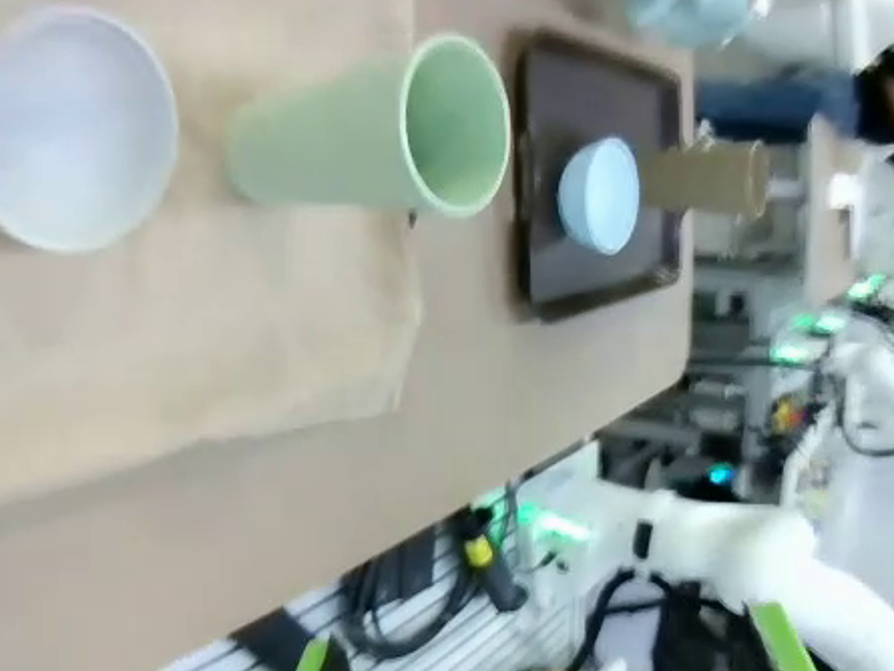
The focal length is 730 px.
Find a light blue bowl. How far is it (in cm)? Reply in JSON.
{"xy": [599, 191], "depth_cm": 70.3}
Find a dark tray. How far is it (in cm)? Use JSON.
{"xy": [581, 95], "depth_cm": 74.1}
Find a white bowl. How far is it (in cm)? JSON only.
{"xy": [69, 115], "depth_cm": 31.6}
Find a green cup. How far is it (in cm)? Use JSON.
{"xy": [340, 137], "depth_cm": 33.4}
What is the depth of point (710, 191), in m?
0.776
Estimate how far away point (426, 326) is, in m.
0.628
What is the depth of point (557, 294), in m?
0.762
